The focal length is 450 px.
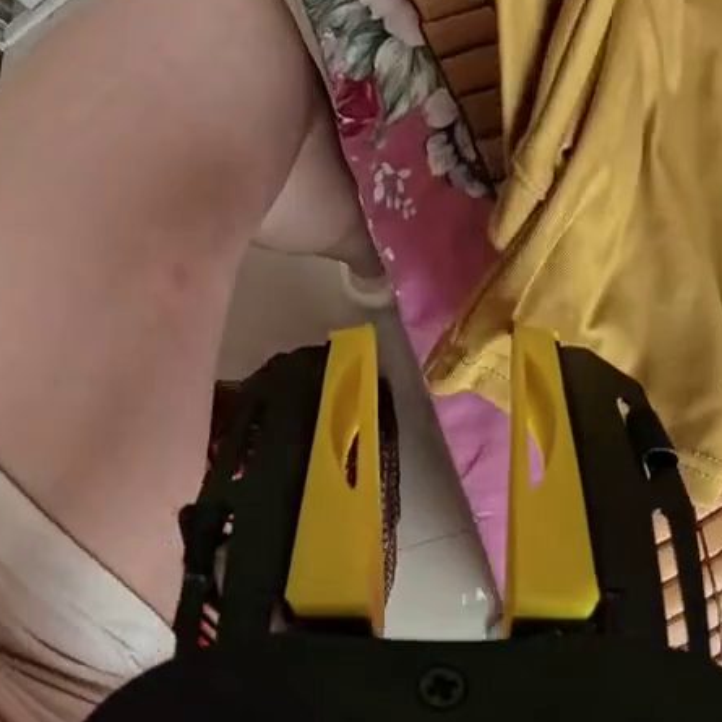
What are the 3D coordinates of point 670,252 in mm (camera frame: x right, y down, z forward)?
(128, -45, 156)

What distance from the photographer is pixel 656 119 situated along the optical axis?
6.03 inches

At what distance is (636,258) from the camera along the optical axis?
0.530 ft

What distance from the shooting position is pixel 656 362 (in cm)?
16.2

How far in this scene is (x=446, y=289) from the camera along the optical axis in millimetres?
185

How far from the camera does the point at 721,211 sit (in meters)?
0.15

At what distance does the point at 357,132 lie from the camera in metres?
0.19

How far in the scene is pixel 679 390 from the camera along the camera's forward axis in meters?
0.16

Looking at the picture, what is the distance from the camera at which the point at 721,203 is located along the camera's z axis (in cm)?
15.1

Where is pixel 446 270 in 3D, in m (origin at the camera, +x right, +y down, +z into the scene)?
(0.035, -0.038, 0.184)

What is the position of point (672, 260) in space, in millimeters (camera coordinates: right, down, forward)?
(128, -41, 156)

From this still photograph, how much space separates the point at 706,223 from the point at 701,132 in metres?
0.04

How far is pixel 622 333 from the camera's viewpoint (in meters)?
0.17
